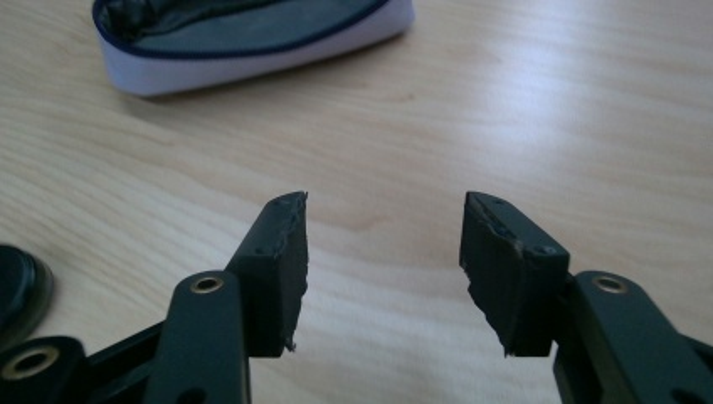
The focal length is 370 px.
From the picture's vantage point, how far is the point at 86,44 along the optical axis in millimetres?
287

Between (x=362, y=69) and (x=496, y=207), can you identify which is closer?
(x=496, y=207)

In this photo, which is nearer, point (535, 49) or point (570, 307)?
point (570, 307)

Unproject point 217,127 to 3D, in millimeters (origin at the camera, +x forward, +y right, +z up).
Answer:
(226, -85, 47)

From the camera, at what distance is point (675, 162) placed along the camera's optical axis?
0.199 metres

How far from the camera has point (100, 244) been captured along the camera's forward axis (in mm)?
178

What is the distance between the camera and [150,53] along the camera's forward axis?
8.67 inches

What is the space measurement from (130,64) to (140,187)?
0.084m

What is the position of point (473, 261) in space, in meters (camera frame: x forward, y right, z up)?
(0.097, 0.031, -0.016)

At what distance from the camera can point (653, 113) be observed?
0.727 feet

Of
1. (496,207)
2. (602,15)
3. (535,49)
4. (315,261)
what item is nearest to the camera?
(496,207)

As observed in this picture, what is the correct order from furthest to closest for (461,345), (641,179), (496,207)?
(641,179) > (461,345) > (496,207)

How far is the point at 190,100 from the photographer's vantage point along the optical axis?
9.55 inches

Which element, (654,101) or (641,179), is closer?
(641,179)

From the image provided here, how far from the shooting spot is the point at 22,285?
0.149 m

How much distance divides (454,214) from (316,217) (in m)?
0.069

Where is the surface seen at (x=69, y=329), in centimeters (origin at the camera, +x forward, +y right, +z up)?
(15.4, -12.1, -5.4)

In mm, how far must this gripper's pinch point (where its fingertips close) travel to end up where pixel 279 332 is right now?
47

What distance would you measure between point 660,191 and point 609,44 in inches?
5.40

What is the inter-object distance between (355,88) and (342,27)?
0.040 metres

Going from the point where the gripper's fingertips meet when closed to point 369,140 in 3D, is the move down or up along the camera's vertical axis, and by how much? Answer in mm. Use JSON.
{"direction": "up", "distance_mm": 45}

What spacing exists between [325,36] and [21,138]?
0.657ft

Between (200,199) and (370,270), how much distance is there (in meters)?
0.098

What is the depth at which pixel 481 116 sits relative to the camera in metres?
0.225

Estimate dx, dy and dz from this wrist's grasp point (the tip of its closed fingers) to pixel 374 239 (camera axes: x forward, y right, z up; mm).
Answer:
(64, 0, -10)

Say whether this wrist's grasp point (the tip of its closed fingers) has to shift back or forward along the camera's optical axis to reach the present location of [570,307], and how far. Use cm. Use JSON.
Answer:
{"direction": "back", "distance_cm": 4.1}

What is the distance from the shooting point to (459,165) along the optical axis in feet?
0.662
